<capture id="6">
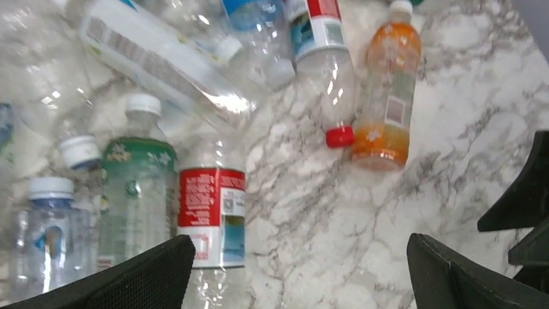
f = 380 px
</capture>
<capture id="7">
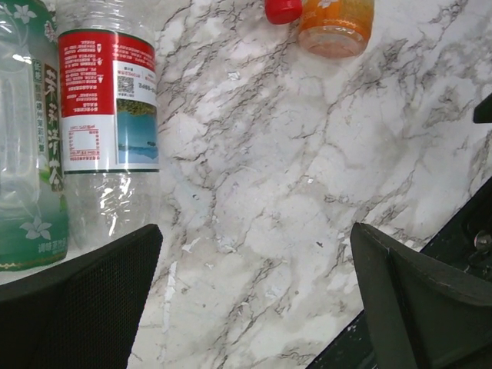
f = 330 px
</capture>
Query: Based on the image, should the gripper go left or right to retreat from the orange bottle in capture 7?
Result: left
